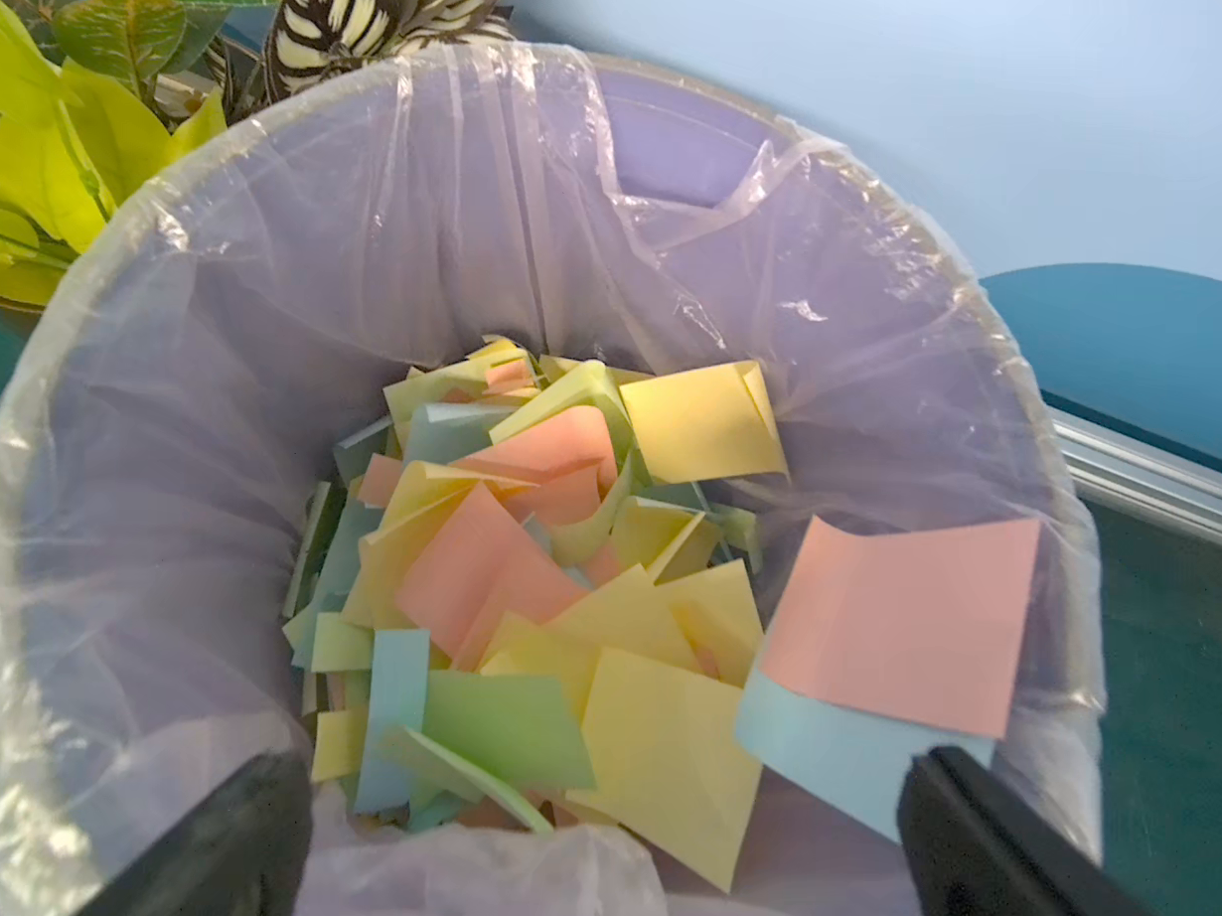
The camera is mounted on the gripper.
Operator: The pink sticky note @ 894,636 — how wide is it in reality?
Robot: 6.5 cm.
